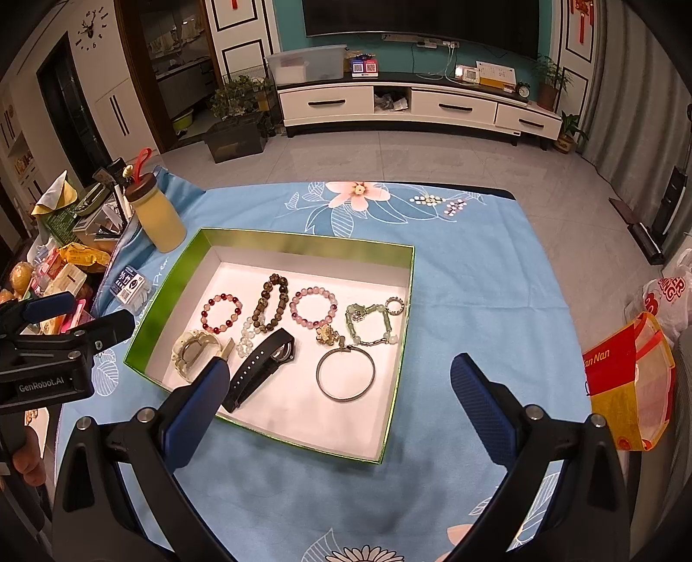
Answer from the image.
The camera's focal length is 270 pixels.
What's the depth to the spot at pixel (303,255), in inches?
roughly 12 inches
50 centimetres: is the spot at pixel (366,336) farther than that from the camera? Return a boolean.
false
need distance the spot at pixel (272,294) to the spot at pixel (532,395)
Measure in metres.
roughly 0.34 metres
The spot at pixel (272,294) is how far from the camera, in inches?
roughly 13 inches
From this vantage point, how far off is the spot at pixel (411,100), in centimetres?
roughly 136 centimetres
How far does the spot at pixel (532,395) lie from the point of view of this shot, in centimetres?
roughly 22 centimetres
